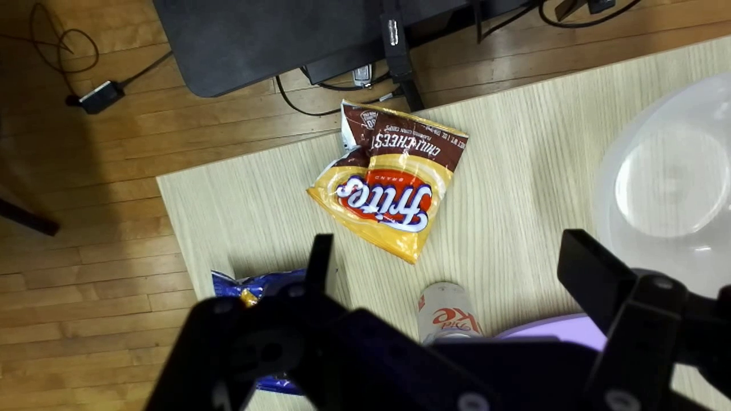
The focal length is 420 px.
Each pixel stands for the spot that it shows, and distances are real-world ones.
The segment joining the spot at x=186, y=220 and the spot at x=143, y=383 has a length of 121.2 centimetres.
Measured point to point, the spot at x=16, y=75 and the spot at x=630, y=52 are 163.2 centimetres apart.
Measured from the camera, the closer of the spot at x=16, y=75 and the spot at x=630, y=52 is the spot at x=630, y=52.
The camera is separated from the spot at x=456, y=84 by 105.5 centimetres.
